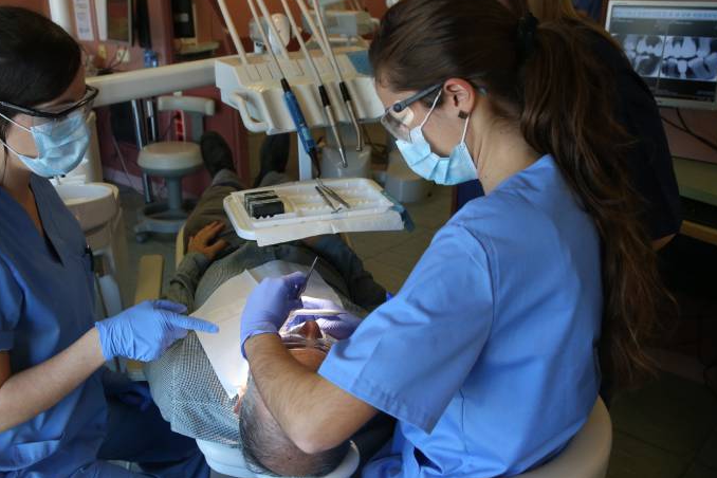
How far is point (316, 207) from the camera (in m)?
1.284
